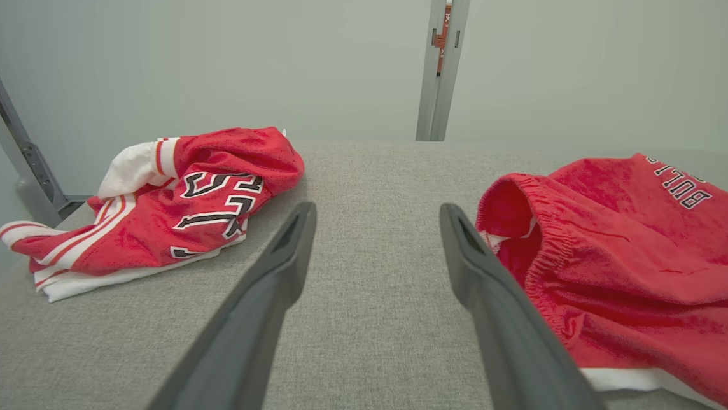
- measured depth of point [527, 207]: 230 mm
- point [479, 114] distance to camera: 760 mm
- point [659, 3] depth (from camera): 628 mm
- less depth (point [314, 112] vs point [382, 282]): point [382, 282]
- closest to lens, point [639, 109] or point [196, 8]: point [196, 8]
